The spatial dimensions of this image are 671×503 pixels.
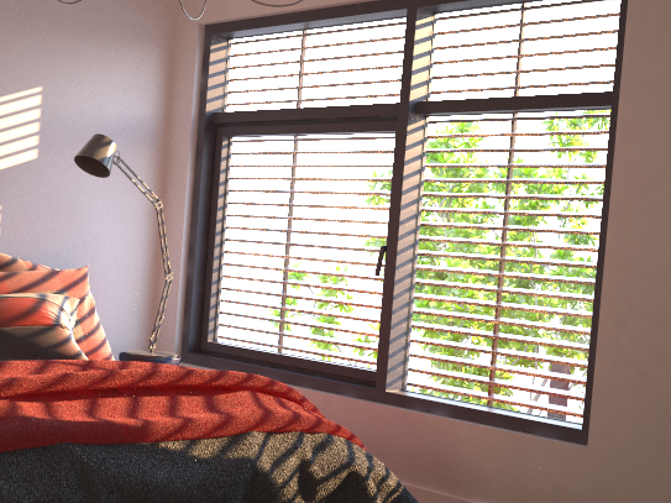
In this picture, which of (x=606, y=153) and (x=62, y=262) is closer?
(x=606, y=153)

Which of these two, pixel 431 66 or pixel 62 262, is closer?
pixel 431 66

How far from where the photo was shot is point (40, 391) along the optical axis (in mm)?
3490

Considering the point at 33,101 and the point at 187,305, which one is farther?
the point at 187,305

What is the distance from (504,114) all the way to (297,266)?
145 centimetres

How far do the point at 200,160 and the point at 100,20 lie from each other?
94 centimetres

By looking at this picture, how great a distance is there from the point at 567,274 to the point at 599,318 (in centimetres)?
36

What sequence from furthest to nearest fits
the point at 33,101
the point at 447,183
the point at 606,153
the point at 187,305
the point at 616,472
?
the point at 187,305 → the point at 33,101 → the point at 447,183 → the point at 606,153 → the point at 616,472

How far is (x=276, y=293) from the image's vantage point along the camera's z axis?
5.95m

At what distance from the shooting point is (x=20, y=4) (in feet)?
18.4

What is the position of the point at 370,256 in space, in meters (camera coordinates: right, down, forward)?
(0.17, 0.03, 5.51)

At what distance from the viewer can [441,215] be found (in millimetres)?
5224

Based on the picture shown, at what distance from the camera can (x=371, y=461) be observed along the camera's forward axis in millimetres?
4236

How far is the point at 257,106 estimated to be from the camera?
612 cm

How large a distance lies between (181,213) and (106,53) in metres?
0.98

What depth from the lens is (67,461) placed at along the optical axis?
3265 mm

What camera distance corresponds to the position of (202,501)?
11.7ft

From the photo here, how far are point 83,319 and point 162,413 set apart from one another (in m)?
1.46

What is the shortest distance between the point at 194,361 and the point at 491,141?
219 centimetres

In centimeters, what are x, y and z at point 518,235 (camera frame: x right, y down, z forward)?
(81, -7, 494)

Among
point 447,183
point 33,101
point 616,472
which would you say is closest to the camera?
point 616,472

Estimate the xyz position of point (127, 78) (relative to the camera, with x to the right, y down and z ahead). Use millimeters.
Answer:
(-1167, -972, 6119)

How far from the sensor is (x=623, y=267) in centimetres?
440
